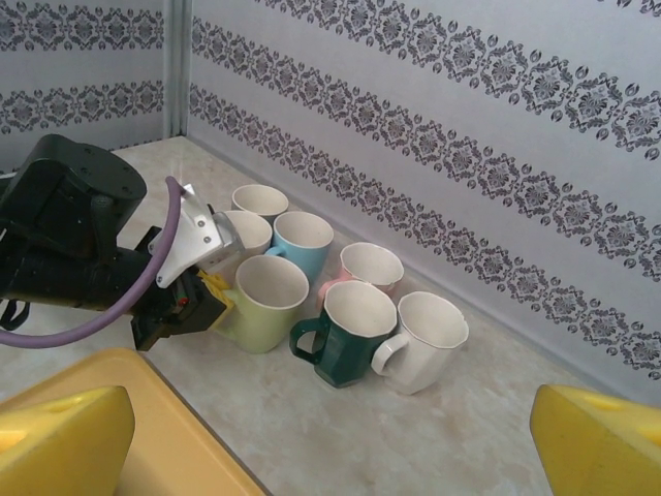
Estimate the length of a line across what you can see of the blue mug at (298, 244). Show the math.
Actual span: about 7.5 cm
Endpoints: (273, 235), (327, 255)
Span in pixels = sqrt((327 - 273)^2 + (255 - 235)^2) = 58 px
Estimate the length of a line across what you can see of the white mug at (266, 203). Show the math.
Actual span: about 7.9 cm
Endpoints: (234, 191), (285, 211)
Span in pixels = sqrt((285 - 234)^2 + (211 - 191)^2) = 55 px
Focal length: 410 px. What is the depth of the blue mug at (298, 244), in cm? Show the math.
Distance = focal length * actual span / span in pixels = 410 * 7.5 / 58 = 53.0 cm
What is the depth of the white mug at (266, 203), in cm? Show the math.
Distance = focal length * actual span / span in pixels = 410 * 7.9 / 55 = 58.9 cm
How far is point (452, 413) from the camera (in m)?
0.498
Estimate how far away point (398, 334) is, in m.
0.440
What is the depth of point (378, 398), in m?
0.491
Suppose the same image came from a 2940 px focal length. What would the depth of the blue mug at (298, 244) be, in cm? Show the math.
Distance = focal length * actual span / span in pixels = 2940 * 7.5 / 58 = 380.2 cm
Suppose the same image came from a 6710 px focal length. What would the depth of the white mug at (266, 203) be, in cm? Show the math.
Distance = focal length * actual span / span in pixels = 6710 * 7.9 / 55 = 963.8 cm
